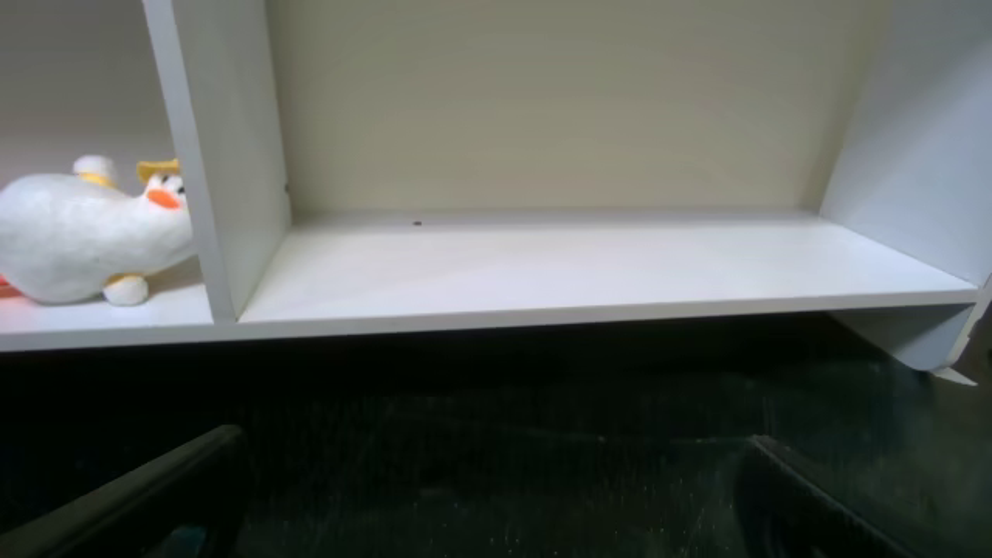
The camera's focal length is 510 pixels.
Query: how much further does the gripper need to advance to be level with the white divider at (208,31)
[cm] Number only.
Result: 22.7
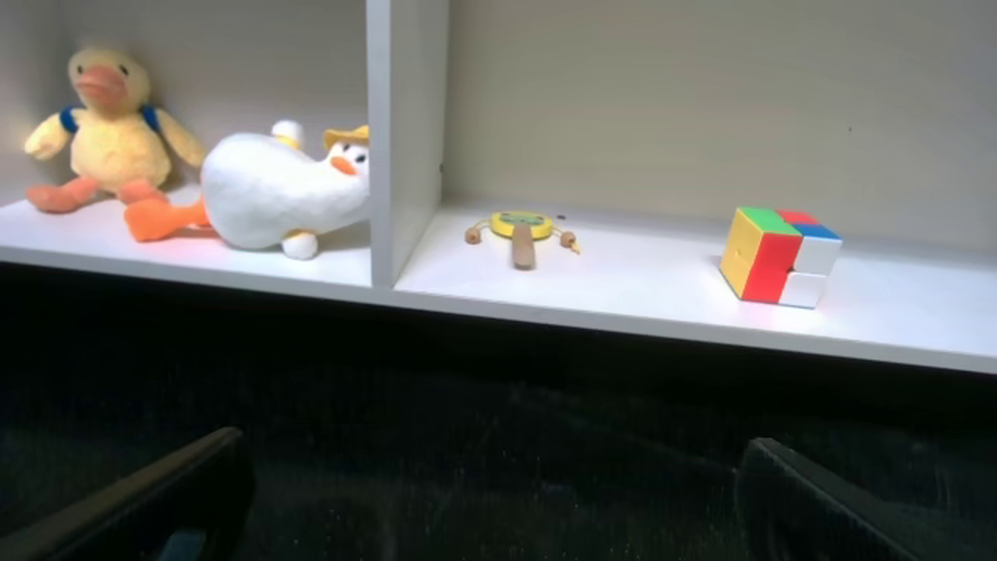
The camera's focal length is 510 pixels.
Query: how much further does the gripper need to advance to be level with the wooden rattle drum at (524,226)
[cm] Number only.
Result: 30.4
